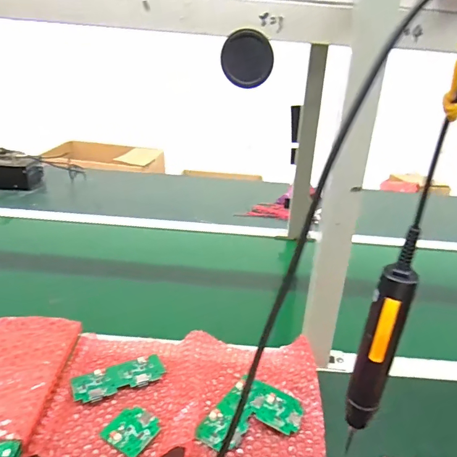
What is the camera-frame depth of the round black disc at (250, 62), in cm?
46.5
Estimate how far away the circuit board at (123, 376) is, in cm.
55.3
